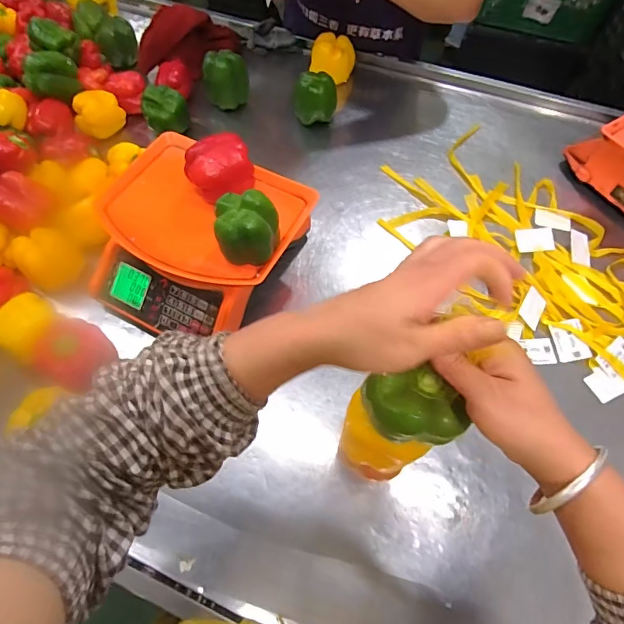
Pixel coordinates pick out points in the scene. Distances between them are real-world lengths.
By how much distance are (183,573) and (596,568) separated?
16.81 inches

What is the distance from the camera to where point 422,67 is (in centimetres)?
100.8

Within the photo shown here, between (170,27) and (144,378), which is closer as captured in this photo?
(144,378)

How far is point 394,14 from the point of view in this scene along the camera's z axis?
906 millimetres

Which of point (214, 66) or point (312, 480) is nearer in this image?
point (312, 480)

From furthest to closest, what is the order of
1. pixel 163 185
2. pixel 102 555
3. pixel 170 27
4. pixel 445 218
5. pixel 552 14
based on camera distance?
pixel 552 14, pixel 170 27, pixel 445 218, pixel 163 185, pixel 102 555

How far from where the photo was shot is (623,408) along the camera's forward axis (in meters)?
0.608

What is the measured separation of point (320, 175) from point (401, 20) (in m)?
0.414

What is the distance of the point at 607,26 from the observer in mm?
1386

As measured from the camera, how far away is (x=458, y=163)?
0.847 meters

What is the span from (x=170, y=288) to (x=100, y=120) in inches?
18.29

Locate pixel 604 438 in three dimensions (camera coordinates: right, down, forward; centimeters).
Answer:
(40.2, 17.3, 60.3)

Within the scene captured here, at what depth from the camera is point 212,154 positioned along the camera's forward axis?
572 millimetres

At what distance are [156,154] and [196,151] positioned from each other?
13.6cm

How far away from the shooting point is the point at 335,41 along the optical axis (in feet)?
2.999

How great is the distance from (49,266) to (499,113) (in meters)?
0.961

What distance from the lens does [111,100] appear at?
84.5 centimetres

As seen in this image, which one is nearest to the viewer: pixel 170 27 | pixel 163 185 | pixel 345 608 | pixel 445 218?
pixel 345 608

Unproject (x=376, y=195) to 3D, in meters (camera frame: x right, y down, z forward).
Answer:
(0.120, -0.220, 0.812)

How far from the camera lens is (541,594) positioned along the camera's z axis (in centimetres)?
50.8

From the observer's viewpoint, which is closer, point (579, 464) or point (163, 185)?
point (579, 464)

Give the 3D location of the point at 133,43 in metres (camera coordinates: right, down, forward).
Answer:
(-0.406, -0.609, 0.956)

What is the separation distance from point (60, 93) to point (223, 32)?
1.275ft
